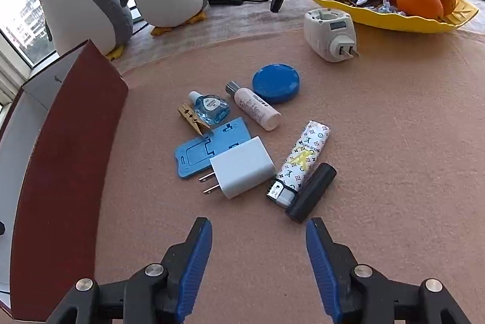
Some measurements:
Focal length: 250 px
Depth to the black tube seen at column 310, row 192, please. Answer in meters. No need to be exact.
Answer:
I'd say 0.19 m.
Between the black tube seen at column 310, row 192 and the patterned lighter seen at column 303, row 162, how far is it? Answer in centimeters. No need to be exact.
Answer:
Around 3 cm.
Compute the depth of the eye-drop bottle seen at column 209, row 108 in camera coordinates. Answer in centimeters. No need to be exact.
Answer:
Looks like 24 cm.
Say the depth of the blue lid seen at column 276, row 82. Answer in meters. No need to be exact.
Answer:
Somewhere near 0.25 m.
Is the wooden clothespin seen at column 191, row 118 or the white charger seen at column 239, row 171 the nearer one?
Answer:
Should be the white charger.
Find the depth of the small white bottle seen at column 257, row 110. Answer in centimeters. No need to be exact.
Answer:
Approximately 23 cm.
